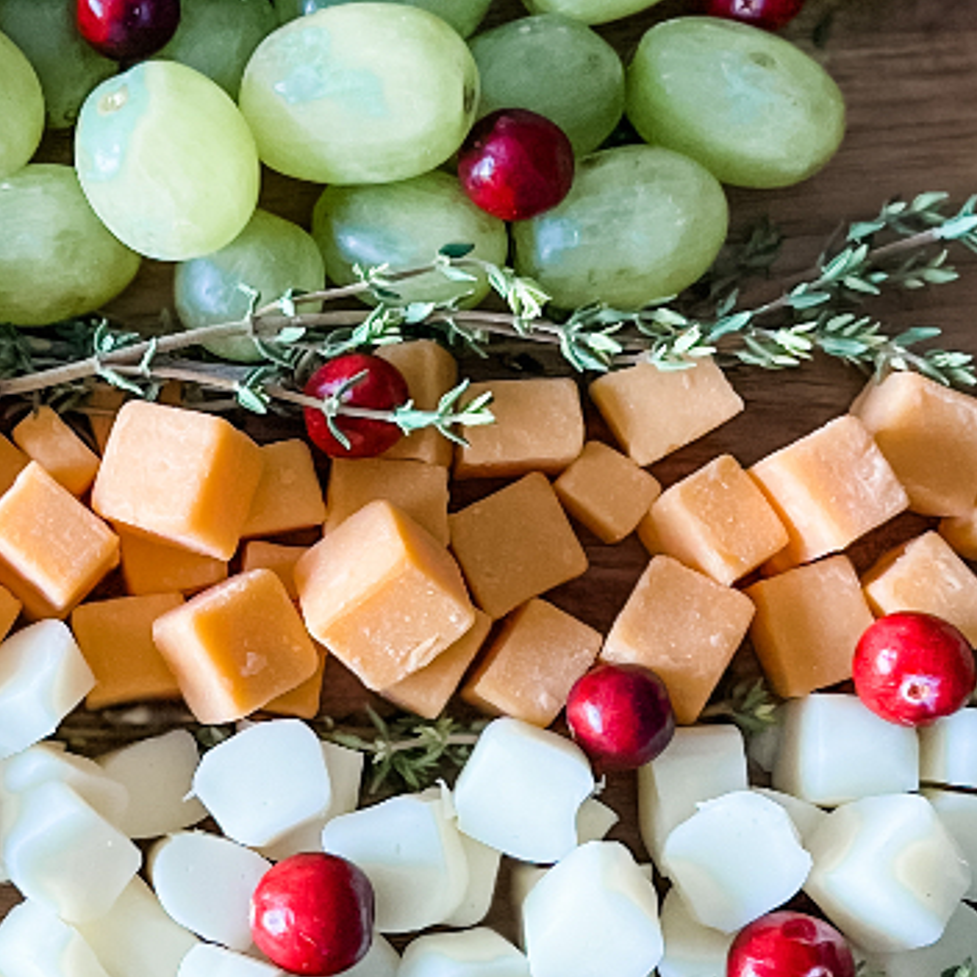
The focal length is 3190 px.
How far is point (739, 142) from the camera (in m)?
0.380
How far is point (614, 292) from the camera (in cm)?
37.7
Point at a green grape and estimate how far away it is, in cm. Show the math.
Position in the image: (625, 231)
Opposite edges: (523, 273), (723, 192)
Size in the image = √((723 − 523)² + (273 − 192)²) = 216 px
True size ≈ 2.5 cm
Distance from the camera = focal length × true size ÷ size in the image = 3190 × 2.5 ÷ 216 = 36.9 cm
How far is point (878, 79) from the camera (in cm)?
39.6
